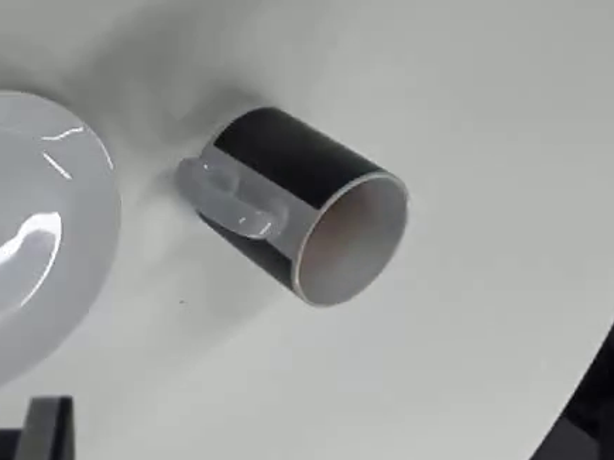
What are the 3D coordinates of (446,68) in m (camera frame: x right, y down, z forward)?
(0.094, -0.112, 0.720)

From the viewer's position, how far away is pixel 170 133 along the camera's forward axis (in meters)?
0.566

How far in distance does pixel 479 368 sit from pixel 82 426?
1.631 feet

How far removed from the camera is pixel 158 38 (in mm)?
528

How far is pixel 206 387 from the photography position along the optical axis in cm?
71.3

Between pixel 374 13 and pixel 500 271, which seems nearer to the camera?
pixel 374 13

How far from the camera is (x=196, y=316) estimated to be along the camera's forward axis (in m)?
0.664

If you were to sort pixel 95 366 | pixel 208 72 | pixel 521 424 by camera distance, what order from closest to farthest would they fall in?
pixel 208 72, pixel 95 366, pixel 521 424

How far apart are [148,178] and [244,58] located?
3.53 inches

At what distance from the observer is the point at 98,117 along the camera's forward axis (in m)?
0.524

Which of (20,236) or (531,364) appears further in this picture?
(531,364)

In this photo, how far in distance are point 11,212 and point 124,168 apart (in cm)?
7.6

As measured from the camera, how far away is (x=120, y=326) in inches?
24.26

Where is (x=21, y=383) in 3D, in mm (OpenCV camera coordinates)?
(-177, 95, 577)

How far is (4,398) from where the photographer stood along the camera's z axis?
1.883 ft

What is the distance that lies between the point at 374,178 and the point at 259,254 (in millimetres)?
79

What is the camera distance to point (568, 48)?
81.6 centimetres

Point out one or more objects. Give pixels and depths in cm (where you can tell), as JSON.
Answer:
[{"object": "dark mug", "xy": [291, 160], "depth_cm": 56.1}, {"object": "clear-white saucer", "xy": [45, 328]}]
